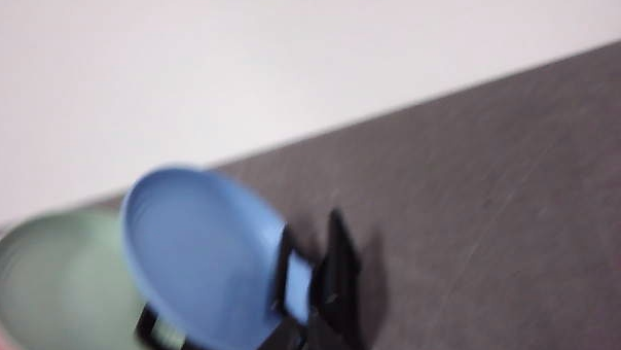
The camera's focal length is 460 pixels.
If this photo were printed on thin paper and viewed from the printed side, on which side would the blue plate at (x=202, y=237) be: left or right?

left

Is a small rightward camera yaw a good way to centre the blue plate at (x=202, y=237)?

no

